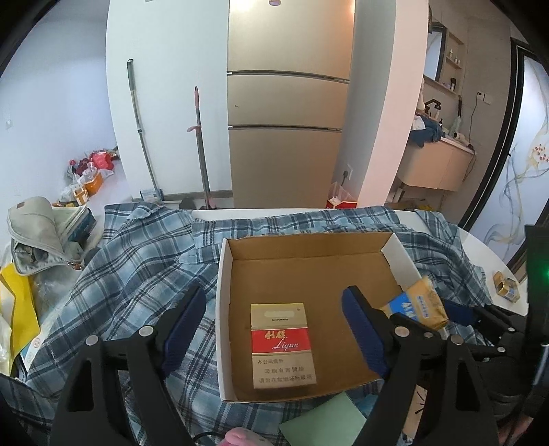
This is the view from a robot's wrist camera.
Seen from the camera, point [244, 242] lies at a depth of 25.8 cm.
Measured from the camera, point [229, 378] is 14.6 cm away.
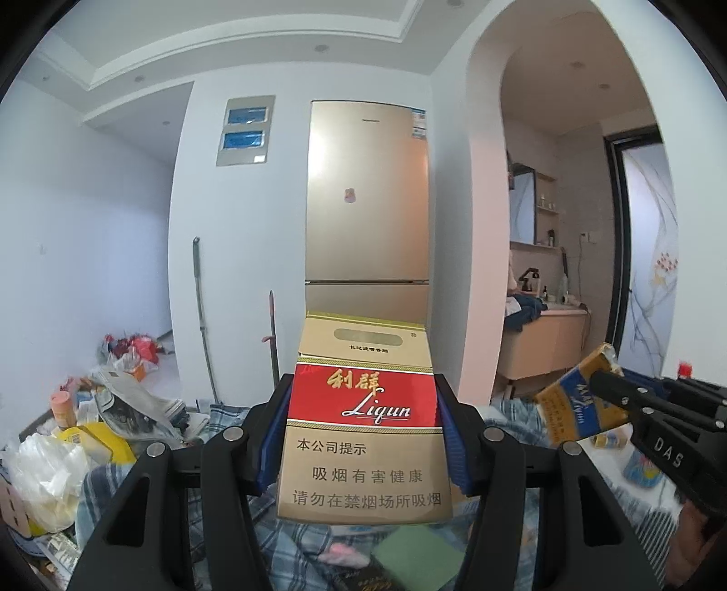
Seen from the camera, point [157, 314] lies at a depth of 281.2 cm.
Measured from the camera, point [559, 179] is 174.9 cm away.
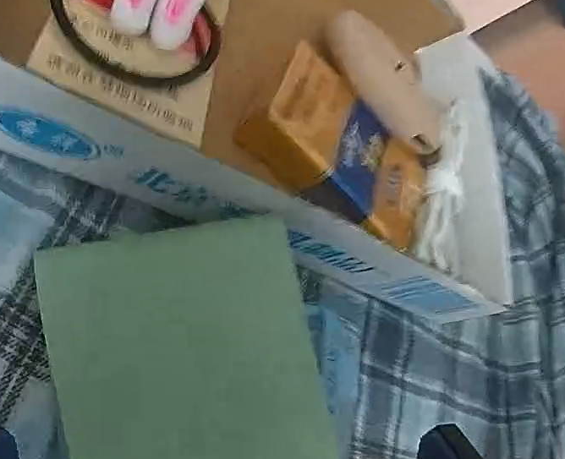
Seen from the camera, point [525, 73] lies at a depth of 137.8 cm.
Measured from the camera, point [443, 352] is 24.6 cm away.
